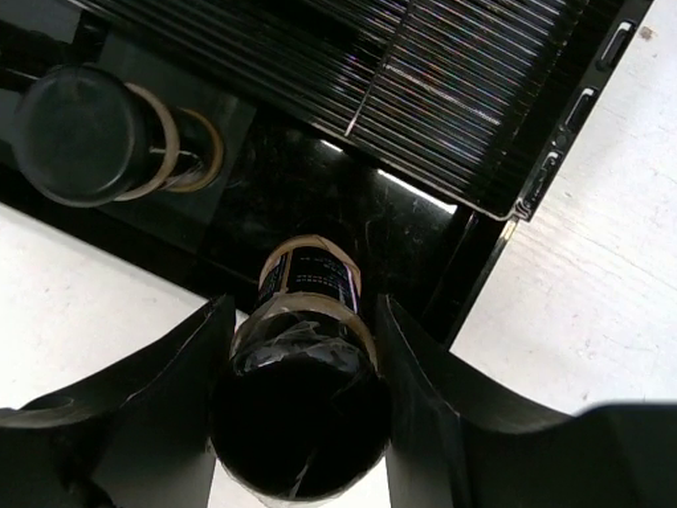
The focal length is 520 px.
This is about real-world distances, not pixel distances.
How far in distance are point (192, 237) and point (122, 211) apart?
3.8 cm

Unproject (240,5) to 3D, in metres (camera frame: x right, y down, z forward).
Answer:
(-0.043, -0.108, 0.224)

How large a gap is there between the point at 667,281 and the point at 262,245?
0.666 feet

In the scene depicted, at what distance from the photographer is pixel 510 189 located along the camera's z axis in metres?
0.209

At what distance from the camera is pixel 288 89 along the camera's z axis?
219 millimetres

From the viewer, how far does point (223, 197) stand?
25.5 cm

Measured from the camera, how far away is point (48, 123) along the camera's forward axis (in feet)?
0.480

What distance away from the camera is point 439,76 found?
0.227 m

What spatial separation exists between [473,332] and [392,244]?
0.063 m

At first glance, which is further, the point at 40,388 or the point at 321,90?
the point at 40,388

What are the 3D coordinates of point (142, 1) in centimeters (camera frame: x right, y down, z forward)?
(-8.6, -11.0, 22.3)

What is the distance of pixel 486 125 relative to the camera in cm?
22.6

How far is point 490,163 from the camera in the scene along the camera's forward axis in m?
0.218

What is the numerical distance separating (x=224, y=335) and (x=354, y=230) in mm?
137

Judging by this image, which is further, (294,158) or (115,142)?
(294,158)

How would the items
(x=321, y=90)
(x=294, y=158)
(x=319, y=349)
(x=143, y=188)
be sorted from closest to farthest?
1. (x=319, y=349)
2. (x=143, y=188)
3. (x=321, y=90)
4. (x=294, y=158)

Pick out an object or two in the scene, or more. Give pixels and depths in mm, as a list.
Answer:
- black tray [473, 60]: 229 mm
- slim spice jar [310, 282]: 156 mm

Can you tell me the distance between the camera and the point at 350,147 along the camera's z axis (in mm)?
246
